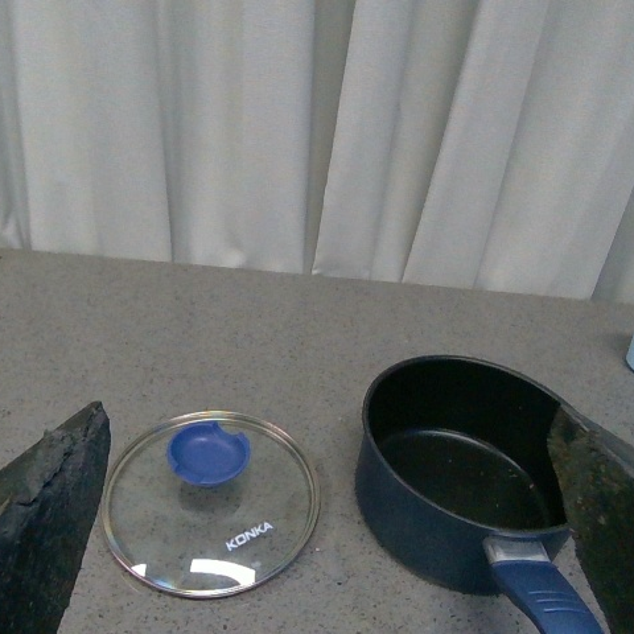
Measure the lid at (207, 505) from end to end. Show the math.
True span ≈ 16.7 cm
Edges: (113, 553), (304, 457)
Span in the image = √((304 − 113)² + (553 − 457)²) = 214 px
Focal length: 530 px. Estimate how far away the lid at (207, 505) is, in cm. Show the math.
Distance from the camera = focal length × true span ÷ span in the image = 530 × 16.7 ÷ 214 = 41.4 cm
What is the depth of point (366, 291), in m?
0.708
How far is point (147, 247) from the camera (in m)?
0.731
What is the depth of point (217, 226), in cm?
71.2
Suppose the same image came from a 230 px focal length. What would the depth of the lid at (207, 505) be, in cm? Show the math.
Distance from the camera = focal length × true span ÷ span in the image = 230 × 16.7 ÷ 214 = 17.9 cm
